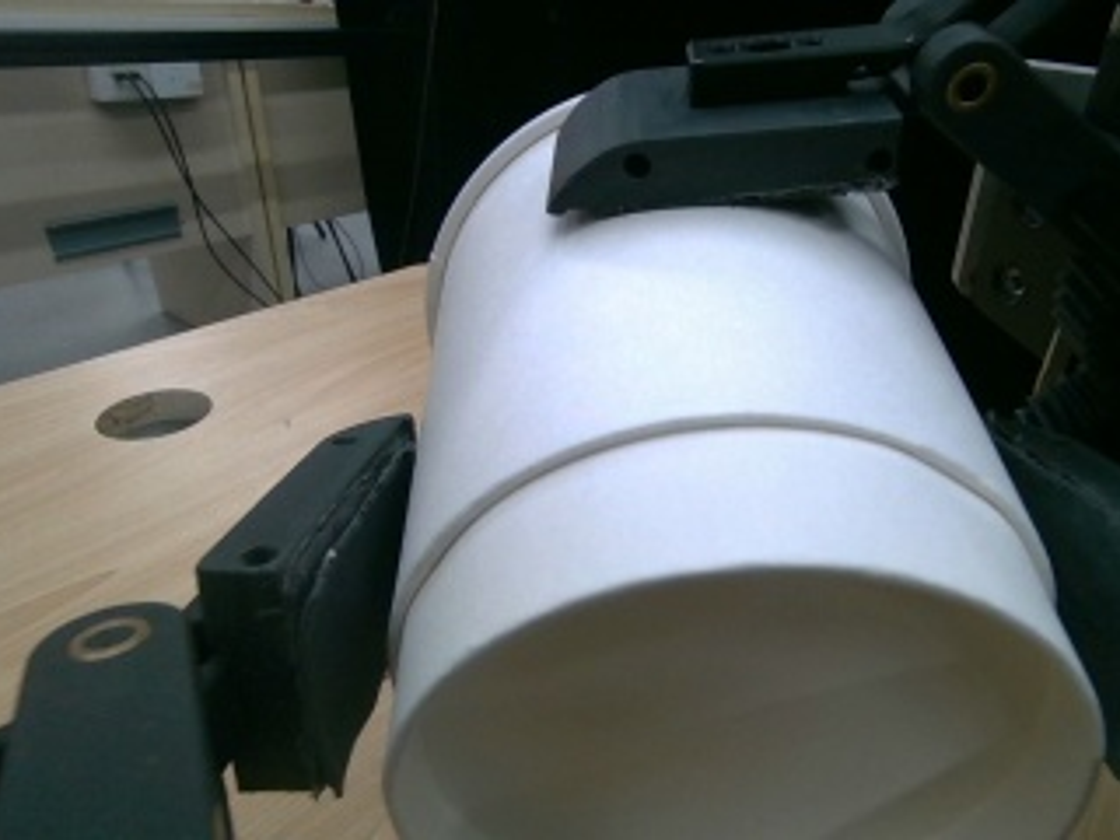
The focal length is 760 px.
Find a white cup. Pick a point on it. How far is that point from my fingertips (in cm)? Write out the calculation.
Where the fingertips would meet: at (674, 470), depth: about 11.4 cm
White cup: at (729, 638), depth: about 5.6 cm
Ahead = object depth - fingertip depth = 5.6 - 11.4 = -5.8 cm
Right of the fingertips: about -0.1 cm
Down from the fingertips: about 0.9 cm
Straight-line distance = sqrt(ahead^2 + right^2 + down^2) = sqrt((-5.8)^2 + (-0.1)^2 + 0.9^2) = 5.9 cm
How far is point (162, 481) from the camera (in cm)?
31.8
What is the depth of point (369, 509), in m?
0.081
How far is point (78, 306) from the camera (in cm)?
194.6
